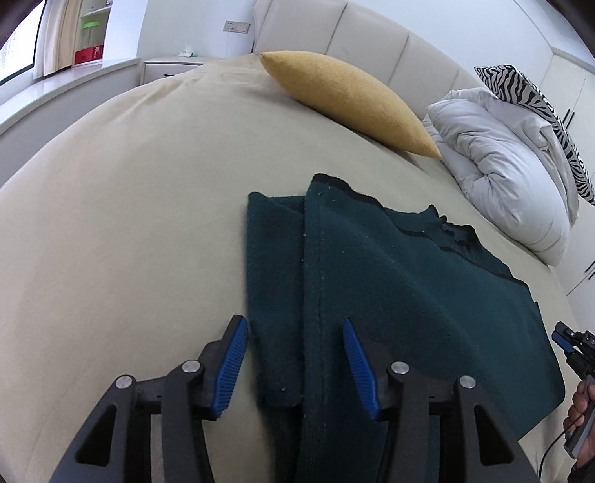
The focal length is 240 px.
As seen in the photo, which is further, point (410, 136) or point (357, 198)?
point (410, 136)

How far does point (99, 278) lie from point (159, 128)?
0.693 ft

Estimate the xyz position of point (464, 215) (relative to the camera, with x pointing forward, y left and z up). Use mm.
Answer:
(386, -322, 56)

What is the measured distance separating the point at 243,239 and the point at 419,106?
64.15 inches

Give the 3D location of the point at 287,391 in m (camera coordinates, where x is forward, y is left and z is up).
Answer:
(0.097, 0.005, -0.069)

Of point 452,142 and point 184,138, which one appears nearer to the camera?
point 184,138

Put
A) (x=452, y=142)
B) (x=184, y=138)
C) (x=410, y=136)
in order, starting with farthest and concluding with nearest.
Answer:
(x=452, y=142)
(x=410, y=136)
(x=184, y=138)

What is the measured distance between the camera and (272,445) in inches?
3.17

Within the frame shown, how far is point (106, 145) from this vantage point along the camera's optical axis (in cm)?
18.4

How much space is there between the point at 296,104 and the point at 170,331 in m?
0.49

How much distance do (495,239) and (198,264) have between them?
53.3cm

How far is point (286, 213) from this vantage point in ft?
0.59

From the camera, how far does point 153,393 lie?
59mm

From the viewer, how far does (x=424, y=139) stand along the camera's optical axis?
1.428ft

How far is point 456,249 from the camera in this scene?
0.25 metres

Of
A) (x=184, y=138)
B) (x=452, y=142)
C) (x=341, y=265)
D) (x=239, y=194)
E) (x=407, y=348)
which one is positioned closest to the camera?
(x=407, y=348)

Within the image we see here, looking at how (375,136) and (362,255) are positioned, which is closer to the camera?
(362,255)

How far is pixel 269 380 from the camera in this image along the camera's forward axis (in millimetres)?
99

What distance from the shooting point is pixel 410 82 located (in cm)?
115.0

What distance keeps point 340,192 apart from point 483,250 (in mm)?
256

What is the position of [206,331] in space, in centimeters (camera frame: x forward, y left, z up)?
(11.0, 4.6, -4.5)

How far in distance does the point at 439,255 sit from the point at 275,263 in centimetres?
17.3

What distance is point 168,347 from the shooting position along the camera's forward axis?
0.318ft
